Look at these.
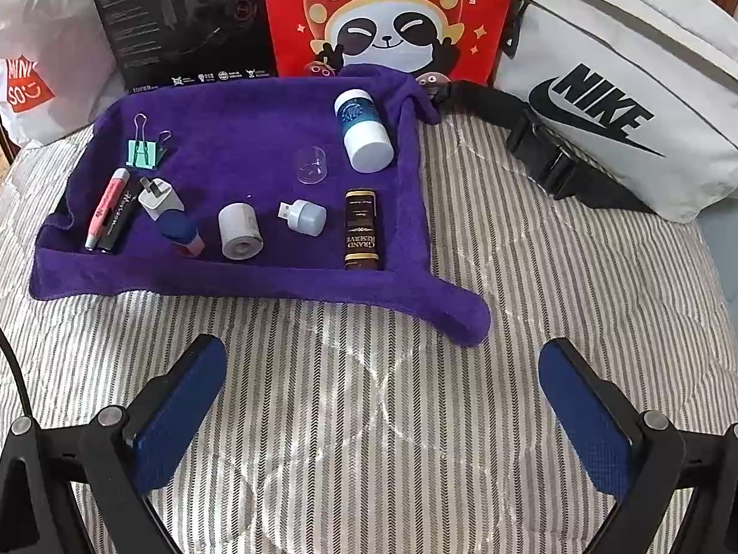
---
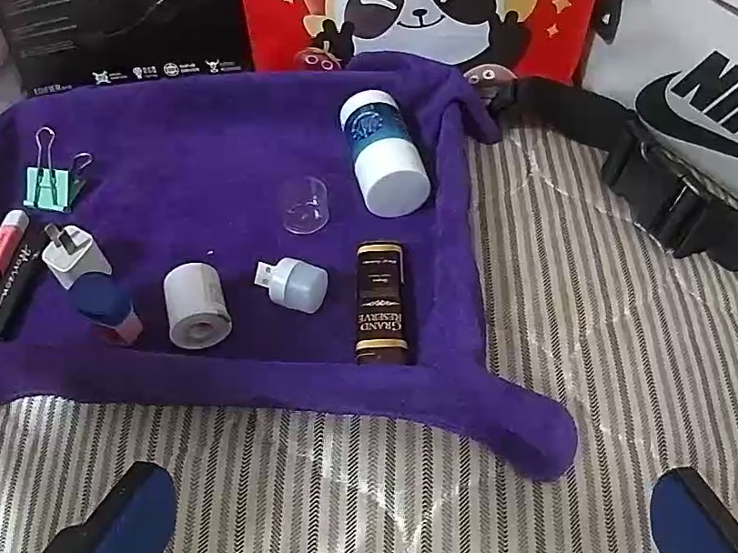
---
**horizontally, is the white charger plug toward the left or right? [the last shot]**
Left.

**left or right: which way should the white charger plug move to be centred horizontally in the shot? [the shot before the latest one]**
Right.

